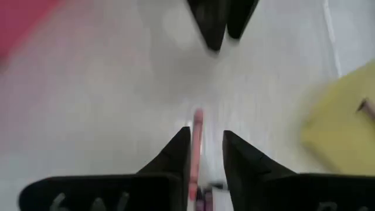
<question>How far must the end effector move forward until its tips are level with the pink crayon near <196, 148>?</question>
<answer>0.103 m.</answer>
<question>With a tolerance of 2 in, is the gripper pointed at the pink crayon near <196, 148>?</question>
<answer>No.</answer>
